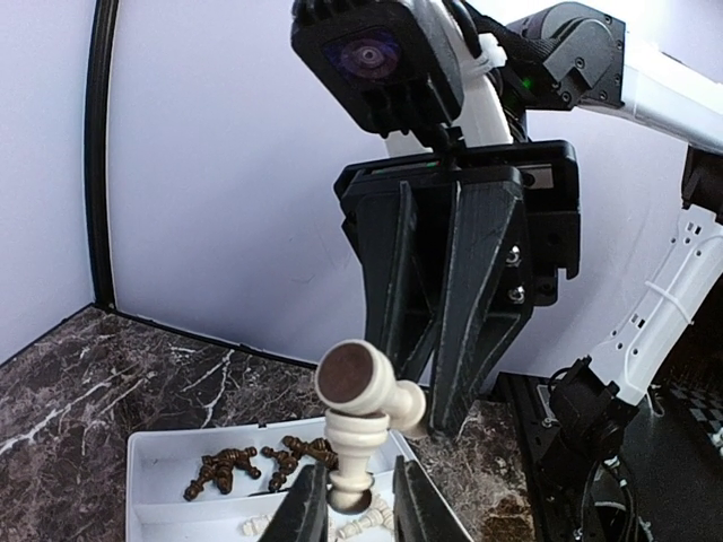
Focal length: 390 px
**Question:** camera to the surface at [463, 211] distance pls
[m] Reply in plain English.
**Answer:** Seen from the camera, the surface at [463, 211] lies at a depth of 0.119 m.

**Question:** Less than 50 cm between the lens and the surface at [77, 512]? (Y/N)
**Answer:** Y

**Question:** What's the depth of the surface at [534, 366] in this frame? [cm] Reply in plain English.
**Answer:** From the viewpoint of this photo, the surface at [534, 366] is 57.0 cm away.

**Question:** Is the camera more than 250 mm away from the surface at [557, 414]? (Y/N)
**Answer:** Y

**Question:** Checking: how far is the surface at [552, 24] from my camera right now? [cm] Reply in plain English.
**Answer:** The surface at [552, 24] appears at a camera distance of 16.3 cm.

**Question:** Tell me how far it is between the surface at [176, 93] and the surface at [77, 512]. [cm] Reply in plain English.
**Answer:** The Euclidean distance from the surface at [176, 93] to the surface at [77, 512] measures 56.1 cm.

